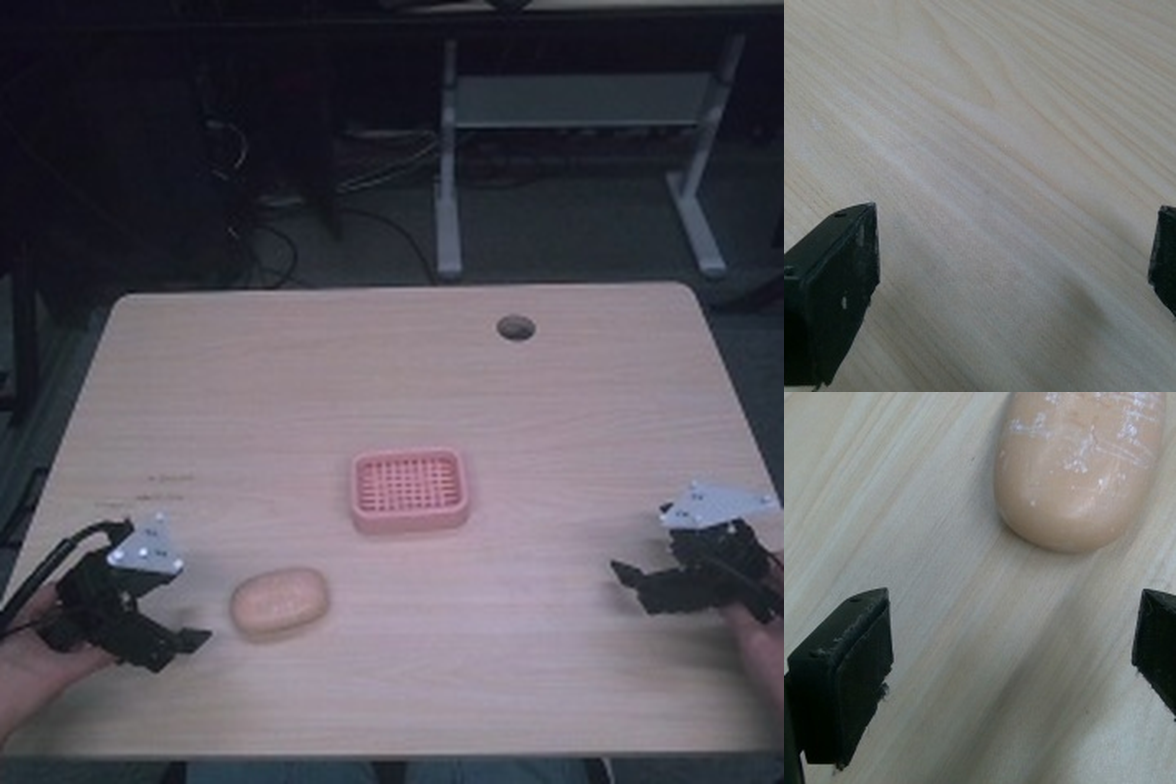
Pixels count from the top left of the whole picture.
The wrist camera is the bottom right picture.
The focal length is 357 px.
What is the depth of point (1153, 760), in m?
0.127
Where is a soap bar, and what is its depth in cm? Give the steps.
Pixel: (1078, 461)
Endpoints: (994, 472), (1153, 472)
Span in the image = 1153 - 994 = 159 px
Actual span ≈ 5.6 cm
Distance from the camera = focal length × actual span / span in the image = 357 × 5.6 / 159 = 12.6 cm
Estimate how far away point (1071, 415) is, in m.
0.123
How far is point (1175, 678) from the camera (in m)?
0.082
